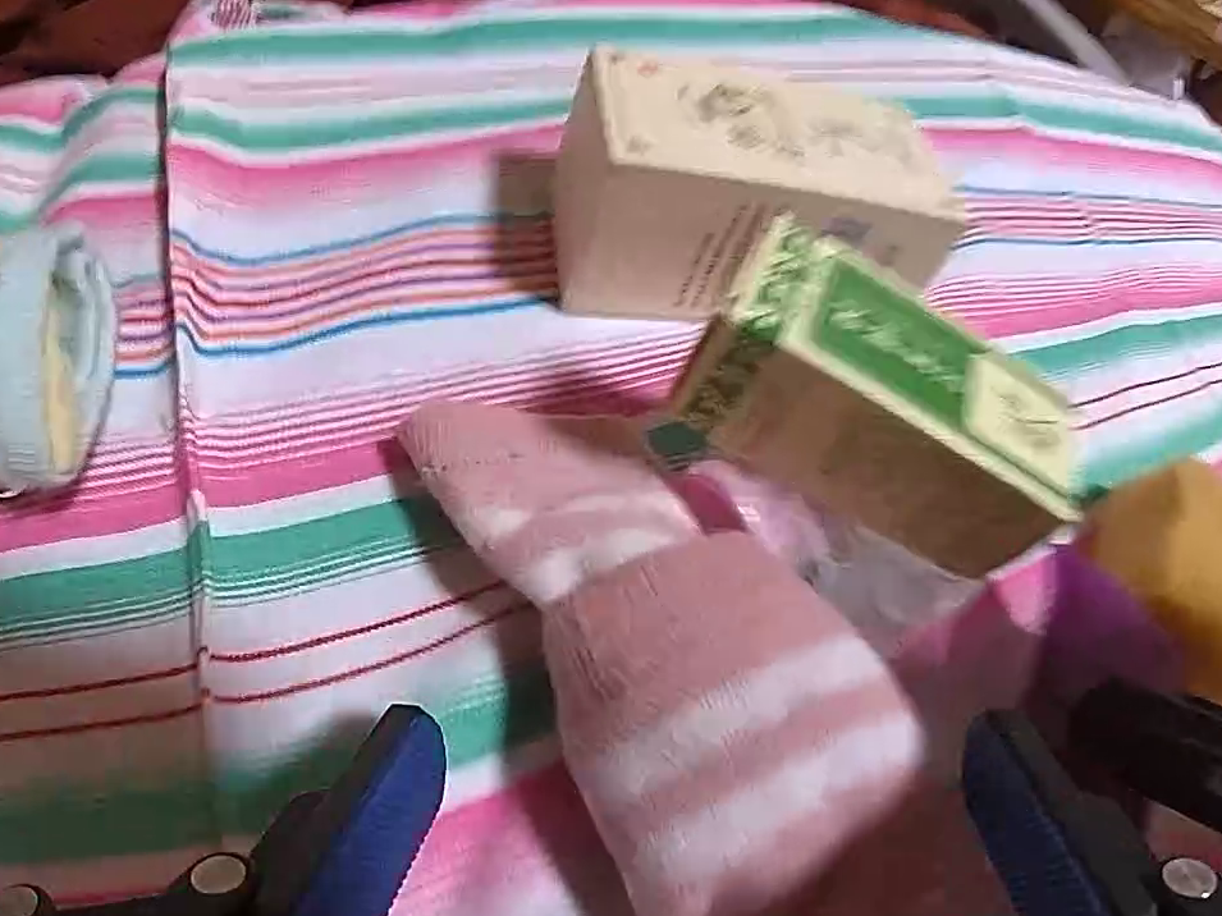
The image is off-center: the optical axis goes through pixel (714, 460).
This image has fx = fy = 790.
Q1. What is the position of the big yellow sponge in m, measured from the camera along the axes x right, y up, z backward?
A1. (0.117, -0.009, -0.168)

